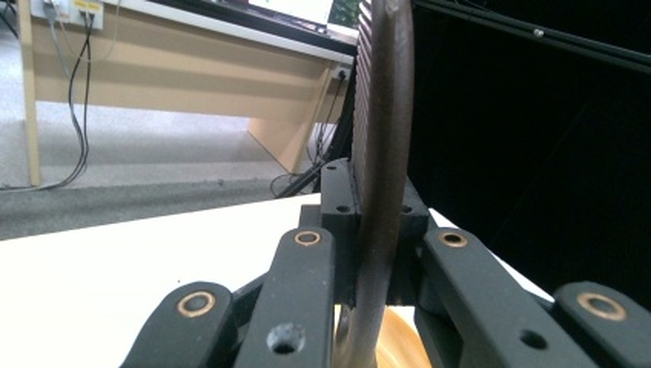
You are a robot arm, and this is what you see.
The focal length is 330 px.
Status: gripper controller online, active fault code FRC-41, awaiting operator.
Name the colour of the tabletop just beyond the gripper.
White
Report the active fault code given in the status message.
The active fault code is FRC-41.
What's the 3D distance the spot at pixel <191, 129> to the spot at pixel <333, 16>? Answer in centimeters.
109.1 centimeters.
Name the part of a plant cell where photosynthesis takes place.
The chloroplast
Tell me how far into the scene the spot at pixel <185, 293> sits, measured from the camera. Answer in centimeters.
6.2 centimeters.
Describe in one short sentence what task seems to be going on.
A robot gripper seems to be holding a dark, ridged object upright over a table.
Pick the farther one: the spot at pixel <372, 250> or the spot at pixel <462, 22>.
The spot at pixel <462, 22>.
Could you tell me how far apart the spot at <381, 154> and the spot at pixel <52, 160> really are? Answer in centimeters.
172.1 centimeters.
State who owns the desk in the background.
Can't tell from the photo
